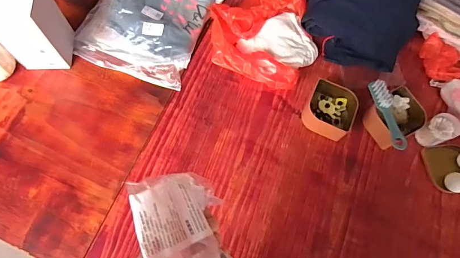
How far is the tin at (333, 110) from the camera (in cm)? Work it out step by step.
Endpoints: (340, 85), (319, 135)
Actual span ≈ 12.0 cm
Span in pixels = √((340 − 319)² + (135 − 85)²) = 54 px
Focal length ≈ 340 px
Depth = focal length × actual span ÷ span in pixels = 340 × 12.0 ÷ 54 = 75.6 cm
